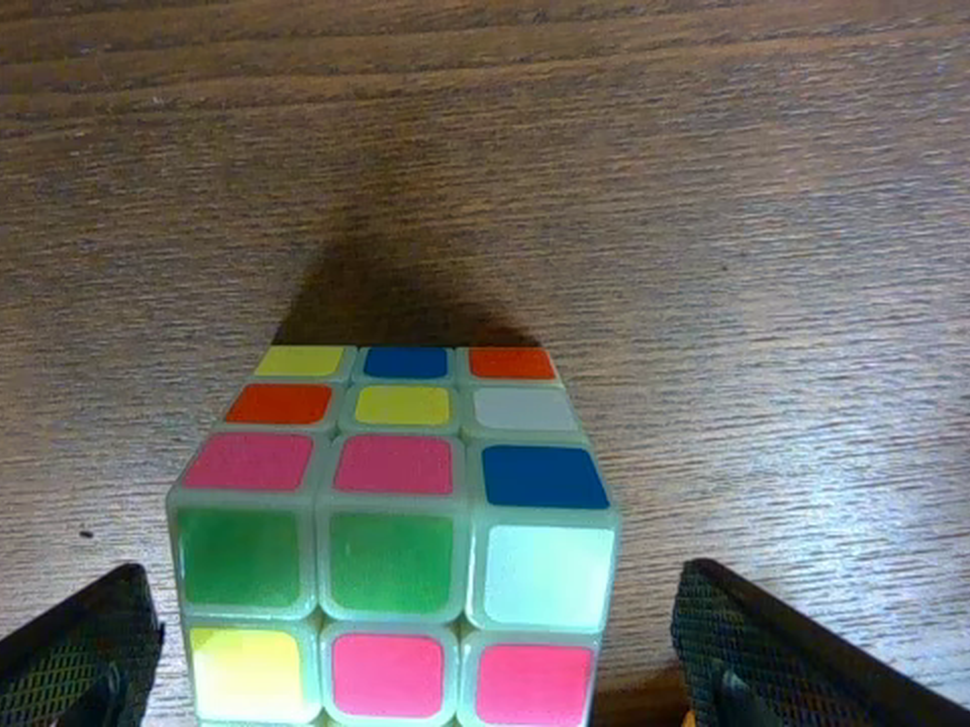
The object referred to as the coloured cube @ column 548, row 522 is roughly 2.4cm long.
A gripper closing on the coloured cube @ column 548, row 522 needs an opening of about 1.7cm.
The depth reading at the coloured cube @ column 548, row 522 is 7.8cm.
